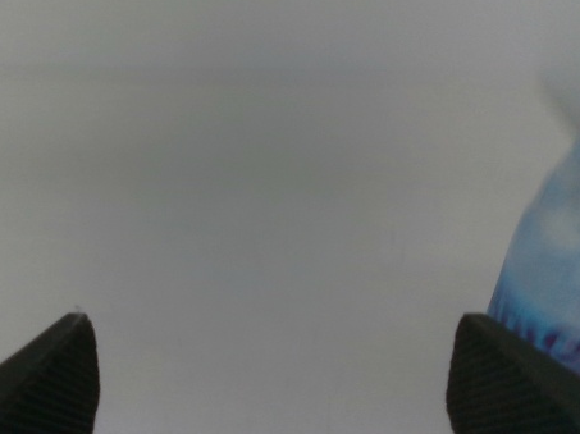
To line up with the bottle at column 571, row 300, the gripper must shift right.
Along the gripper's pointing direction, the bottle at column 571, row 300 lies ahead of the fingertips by 9.7cm.
